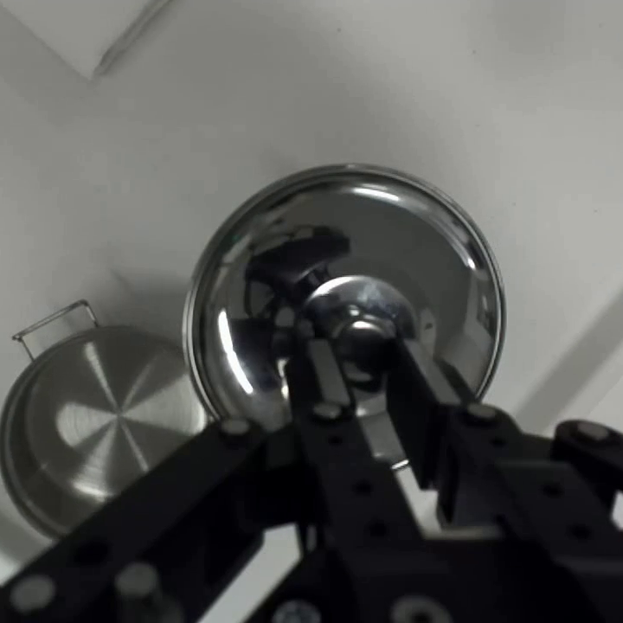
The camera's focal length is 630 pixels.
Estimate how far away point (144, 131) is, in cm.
28.7
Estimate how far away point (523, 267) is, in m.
0.335
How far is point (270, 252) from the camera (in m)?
0.190
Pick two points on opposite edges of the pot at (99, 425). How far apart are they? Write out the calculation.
Real span: about 8.9 cm
Edges: (0, 467), (167, 338)
Apparent span = sqrt((167 - 0)^2 + (467 - 338)^2) = 211 px
